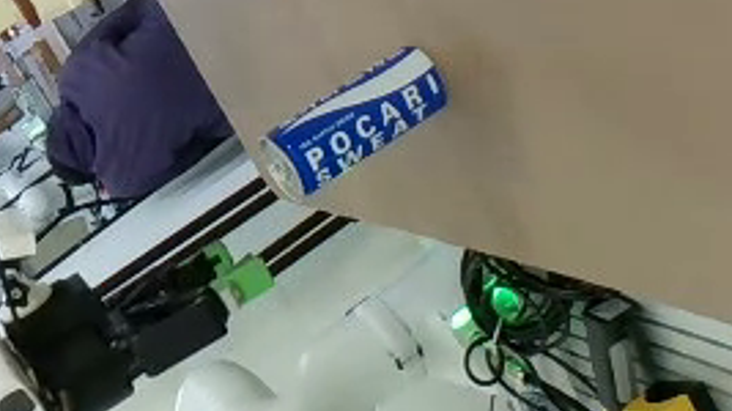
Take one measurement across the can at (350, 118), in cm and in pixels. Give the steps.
True span ≈ 5.1 cm
Endpoints: (334, 93), (374, 155)
Apparent span = √((374 - 334)² + (155 - 93)²) = 74 px
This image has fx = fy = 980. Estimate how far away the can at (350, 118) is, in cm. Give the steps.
Depth = focal length × true span / apparent span = 980 × 5.1 / 74 = 67.5 cm
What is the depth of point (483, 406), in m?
1.515
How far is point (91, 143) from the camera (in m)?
2.390
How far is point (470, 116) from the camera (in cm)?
67.2
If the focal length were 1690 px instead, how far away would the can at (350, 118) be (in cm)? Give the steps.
Depth = focal length × true span / apparent span = 1690 × 5.1 / 74 = 116.5 cm
